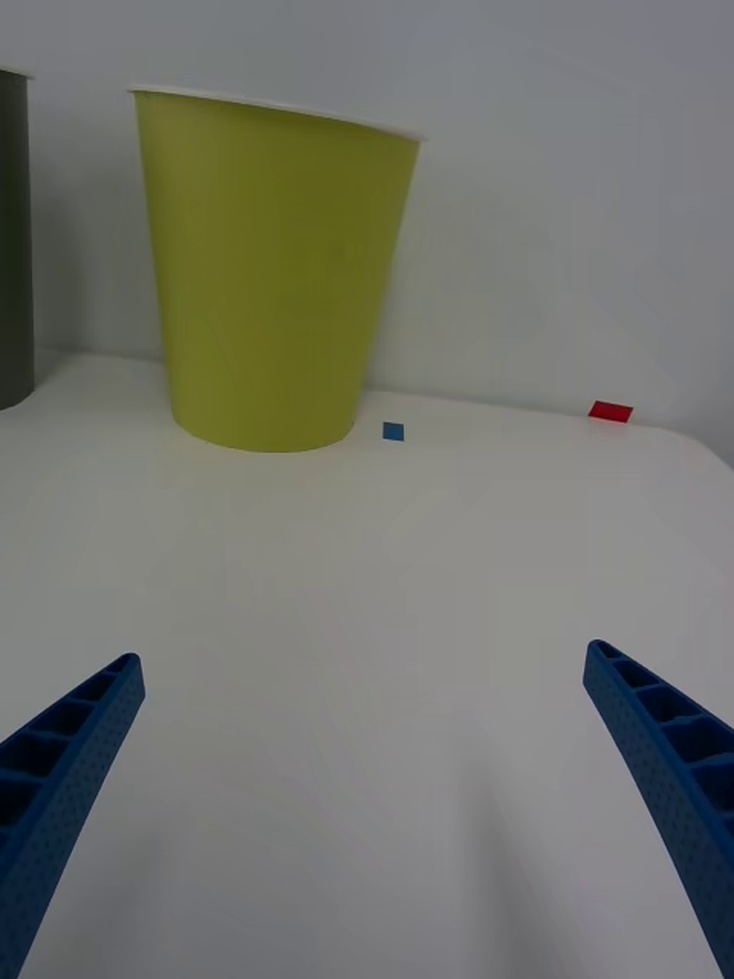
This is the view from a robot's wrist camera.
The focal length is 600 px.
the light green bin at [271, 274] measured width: 16.7 centimetres.
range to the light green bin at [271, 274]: 38.8 centimetres.
